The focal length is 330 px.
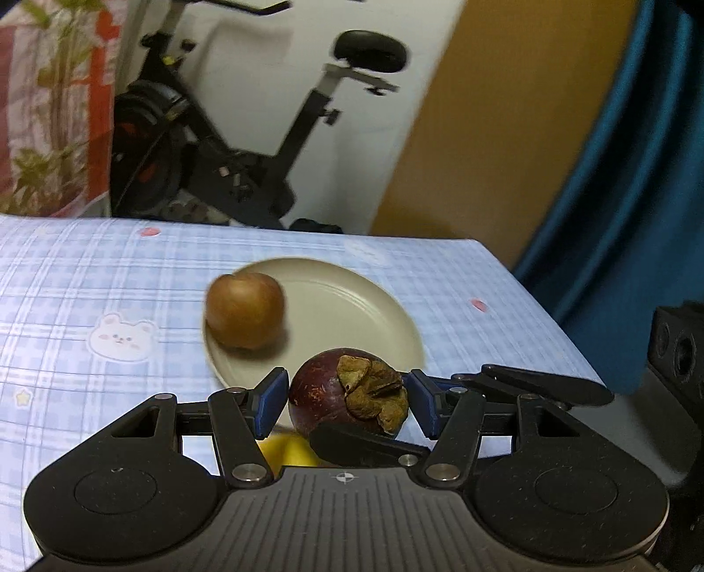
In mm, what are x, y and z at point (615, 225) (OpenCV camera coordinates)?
(470, -125, 414)

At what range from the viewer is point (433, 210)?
0.582 meters

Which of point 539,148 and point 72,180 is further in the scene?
point 72,180

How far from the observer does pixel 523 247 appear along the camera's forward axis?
0.587 meters

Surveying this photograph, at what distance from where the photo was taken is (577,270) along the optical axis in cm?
50.7

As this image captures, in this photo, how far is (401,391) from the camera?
0.142m

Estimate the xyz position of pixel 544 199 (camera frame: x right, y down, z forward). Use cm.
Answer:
(37.7, -18.5, 51.7)

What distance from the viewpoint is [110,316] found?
235 millimetres

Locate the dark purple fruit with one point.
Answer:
(317, 396)

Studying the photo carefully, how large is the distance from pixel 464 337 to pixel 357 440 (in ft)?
0.931

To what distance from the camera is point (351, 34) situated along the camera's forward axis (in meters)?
0.543

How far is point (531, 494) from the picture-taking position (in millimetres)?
48

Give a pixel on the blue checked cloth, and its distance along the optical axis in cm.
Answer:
[88,273], 25.8 cm

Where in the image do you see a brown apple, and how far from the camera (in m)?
(244, 310), 0.222 m

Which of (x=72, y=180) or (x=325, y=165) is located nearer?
(x=72, y=180)

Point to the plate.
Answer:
(352, 299)

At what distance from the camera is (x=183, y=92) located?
74.6 centimetres

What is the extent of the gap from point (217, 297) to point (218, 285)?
10mm

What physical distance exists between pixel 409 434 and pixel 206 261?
264 mm

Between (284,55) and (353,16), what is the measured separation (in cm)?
26.7

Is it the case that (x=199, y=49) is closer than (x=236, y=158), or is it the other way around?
(x=236, y=158)
